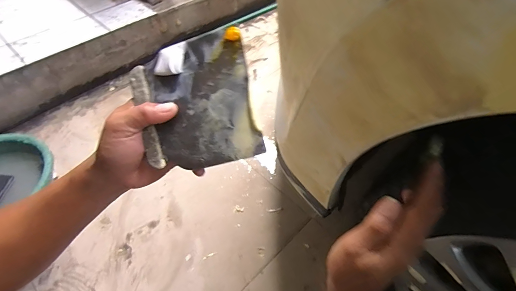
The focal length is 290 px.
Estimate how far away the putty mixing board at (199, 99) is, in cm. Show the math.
Opposite edges: (180, 42), (209, 167)
Actual size: about 11.7 cm
Apparent size = sqrt((209 - 180)^2 + (167 - 42)^2) = 128 px
Depth = focal length * actual size / apparent size = 290 * 11.7 / 128 = 26.5 cm
